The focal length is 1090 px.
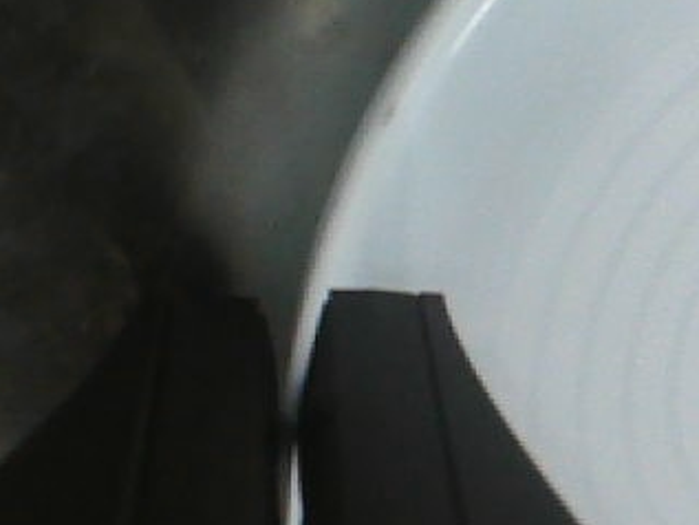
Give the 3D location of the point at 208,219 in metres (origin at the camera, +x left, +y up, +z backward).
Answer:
(0.017, 0.005, -0.128)

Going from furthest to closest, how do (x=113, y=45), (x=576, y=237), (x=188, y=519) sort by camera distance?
1. (x=576, y=237)
2. (x=113, y=45)
3. (x=188, y=519)

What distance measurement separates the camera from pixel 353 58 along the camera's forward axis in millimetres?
130

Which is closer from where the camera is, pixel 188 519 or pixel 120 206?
pixel 188 519

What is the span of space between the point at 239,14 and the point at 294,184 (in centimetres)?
2.1

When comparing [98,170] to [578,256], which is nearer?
[98,170]

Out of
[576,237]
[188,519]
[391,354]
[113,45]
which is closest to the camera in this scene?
[188,519]

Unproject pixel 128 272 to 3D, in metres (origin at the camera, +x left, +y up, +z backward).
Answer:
(0.026, -0.001, -0.126)

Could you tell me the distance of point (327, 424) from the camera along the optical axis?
3.58 inches

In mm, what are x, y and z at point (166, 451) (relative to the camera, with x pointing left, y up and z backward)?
(14, -14, -85)

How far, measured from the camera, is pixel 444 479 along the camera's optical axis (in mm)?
83

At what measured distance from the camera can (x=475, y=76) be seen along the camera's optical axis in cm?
13.6

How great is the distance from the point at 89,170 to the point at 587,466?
8.2cm

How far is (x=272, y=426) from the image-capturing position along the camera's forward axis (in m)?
0.093

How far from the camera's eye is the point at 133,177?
0.124 meters

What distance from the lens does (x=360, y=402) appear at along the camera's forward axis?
0.092 m

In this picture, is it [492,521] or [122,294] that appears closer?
[492,521]

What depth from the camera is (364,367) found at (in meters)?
0.097

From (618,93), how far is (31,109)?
3.27 inches

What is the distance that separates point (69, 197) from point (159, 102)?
15 millimetres

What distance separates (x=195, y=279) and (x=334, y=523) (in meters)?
0.055

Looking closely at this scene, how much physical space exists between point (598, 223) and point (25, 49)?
0.086 meters

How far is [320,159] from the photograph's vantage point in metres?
0.131
